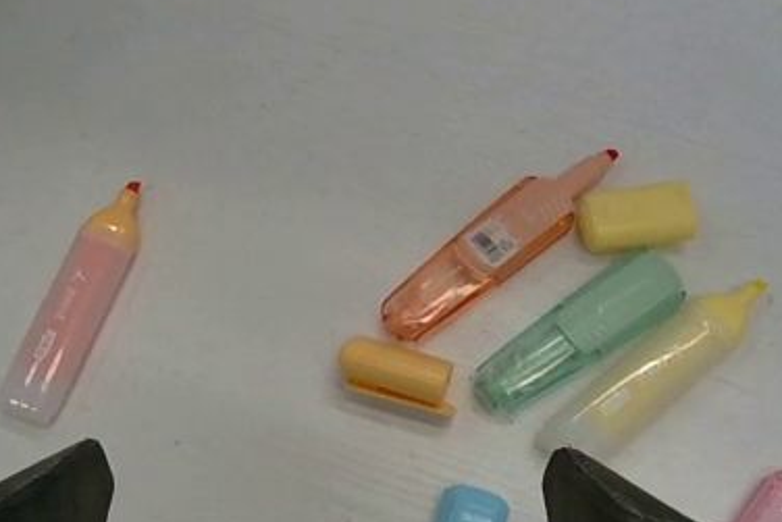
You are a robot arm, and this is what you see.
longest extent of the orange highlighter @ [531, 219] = 0.115 m
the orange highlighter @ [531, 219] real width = 0.025 m
